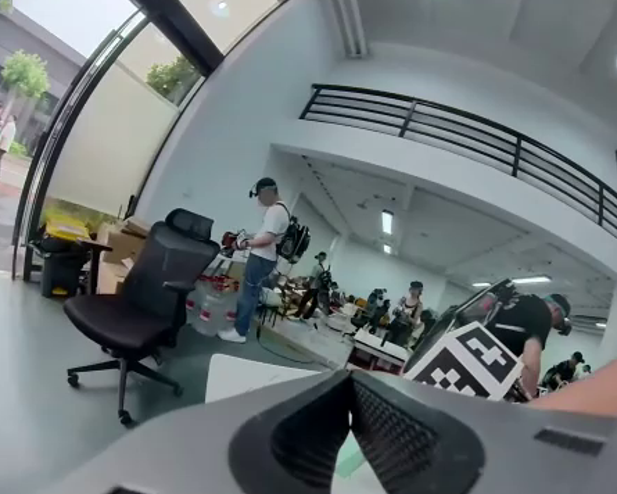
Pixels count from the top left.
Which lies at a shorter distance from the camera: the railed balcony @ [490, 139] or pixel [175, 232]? pixel [175, 232]
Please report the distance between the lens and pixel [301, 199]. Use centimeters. 430.9
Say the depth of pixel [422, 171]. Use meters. 2.031
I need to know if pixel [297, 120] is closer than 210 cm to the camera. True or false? false
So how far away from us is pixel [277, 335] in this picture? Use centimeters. 287.9
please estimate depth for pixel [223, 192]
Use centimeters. 255.1
